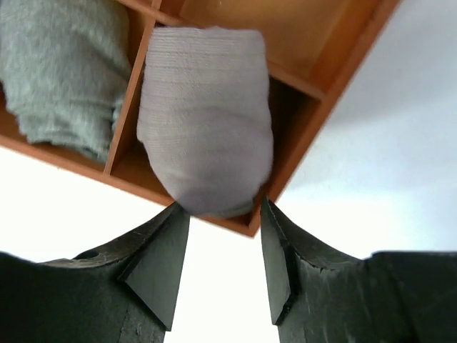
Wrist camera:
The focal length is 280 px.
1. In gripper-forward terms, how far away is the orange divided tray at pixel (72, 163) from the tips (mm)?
15
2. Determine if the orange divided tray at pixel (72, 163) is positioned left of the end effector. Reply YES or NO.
YES
